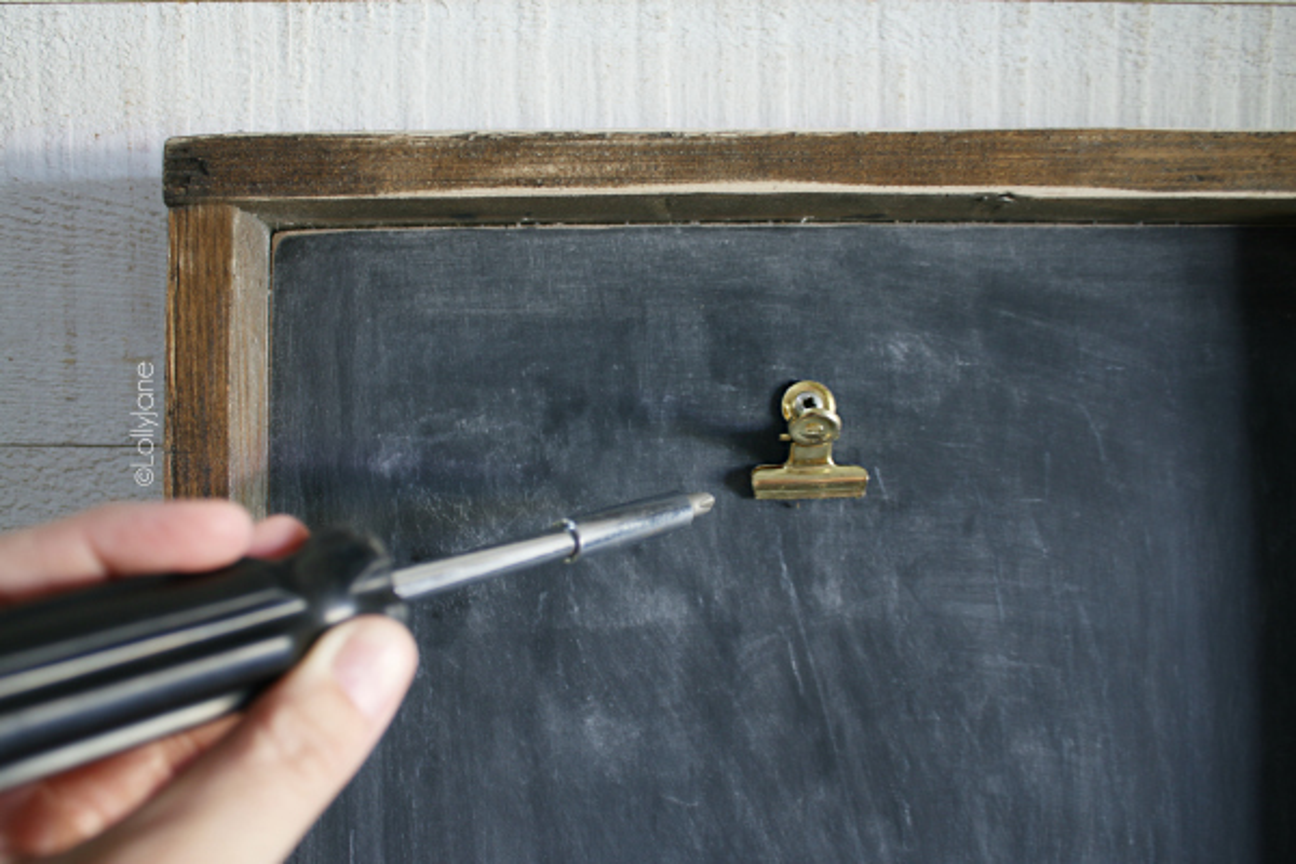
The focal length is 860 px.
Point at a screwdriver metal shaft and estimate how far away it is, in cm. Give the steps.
Pixel: (556, 545)
Edge pixels: (396, 588), (711, 502)
Size in the image = sqrt((711 - 396)^2 + (588 - 502)^2) = 327 px
Actual size ≈ 7.7 cm
Depth = focal length * actual size / size in the image = 860 * 7.7 / 327 = 20.3 cm
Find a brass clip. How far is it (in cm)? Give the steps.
Pixel: (808, 452)
Edge pixels: (808, 497), (813, 381)
Size in the image = sqrt((813 - 808)^2 + (497 - 381)^2) = 116 px
Actual size ≈ 3.6 cm
Depth = focal length * actual size / size in the image = 860 * 3.6 / 116 = 26.7 cm
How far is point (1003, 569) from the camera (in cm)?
27.3
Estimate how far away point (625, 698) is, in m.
0.269
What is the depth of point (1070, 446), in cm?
27.5
